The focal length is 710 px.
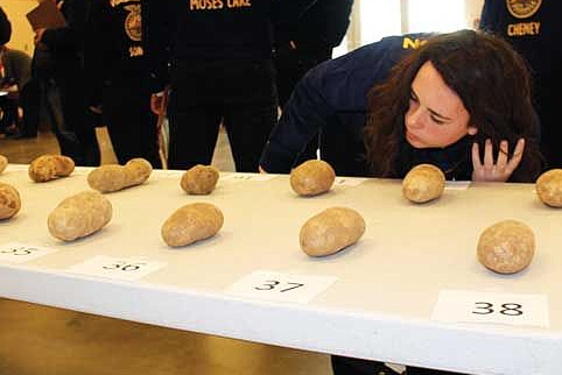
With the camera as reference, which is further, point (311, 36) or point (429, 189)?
point (311, 36)

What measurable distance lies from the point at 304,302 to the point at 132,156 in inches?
96.0

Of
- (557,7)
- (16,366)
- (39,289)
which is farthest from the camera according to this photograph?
(557,7)

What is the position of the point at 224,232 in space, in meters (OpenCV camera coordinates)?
(-0.08, 0.06, 1.00)

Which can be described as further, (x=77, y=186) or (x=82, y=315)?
(x=82, y=315)

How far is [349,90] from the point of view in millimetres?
1576

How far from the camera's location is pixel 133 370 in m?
1.93

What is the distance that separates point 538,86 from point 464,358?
6.78 feet

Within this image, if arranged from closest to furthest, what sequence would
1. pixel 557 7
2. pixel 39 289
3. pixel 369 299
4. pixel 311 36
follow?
pixel 369 299
pixel 39 289
pixel 557 7
pixel 311 36

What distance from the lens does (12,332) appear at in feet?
7.31

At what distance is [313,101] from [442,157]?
0.34 m

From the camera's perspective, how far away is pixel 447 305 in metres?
0.66

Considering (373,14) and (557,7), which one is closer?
(557,7)

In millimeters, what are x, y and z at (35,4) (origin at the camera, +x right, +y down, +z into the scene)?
(-3586, -2681, 10219)

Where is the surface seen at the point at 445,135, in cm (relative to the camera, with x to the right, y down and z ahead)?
(28, -9, 122)

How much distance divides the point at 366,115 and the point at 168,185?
50 centimetres

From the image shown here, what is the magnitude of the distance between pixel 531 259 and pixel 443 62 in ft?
1.83

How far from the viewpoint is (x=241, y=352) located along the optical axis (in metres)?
1.99

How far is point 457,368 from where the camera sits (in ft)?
2.01

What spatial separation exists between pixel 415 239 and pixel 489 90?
454 mm

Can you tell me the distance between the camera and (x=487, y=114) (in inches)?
49.1

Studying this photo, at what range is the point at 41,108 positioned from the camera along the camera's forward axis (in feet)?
27.0

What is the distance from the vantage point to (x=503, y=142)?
1316mm
